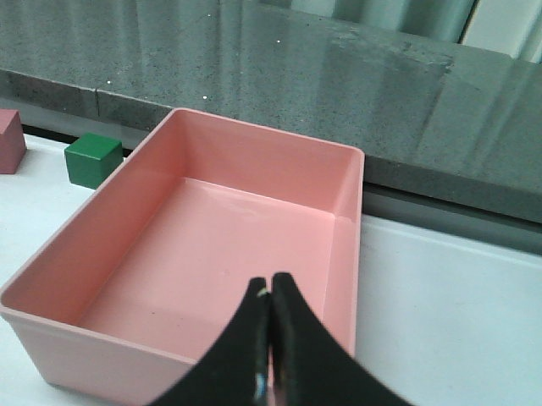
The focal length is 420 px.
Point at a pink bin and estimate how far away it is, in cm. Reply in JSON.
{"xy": [221, 202], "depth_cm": 53.2}
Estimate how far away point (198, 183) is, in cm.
55.5
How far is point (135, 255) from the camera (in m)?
0.44
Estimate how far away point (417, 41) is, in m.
0.96
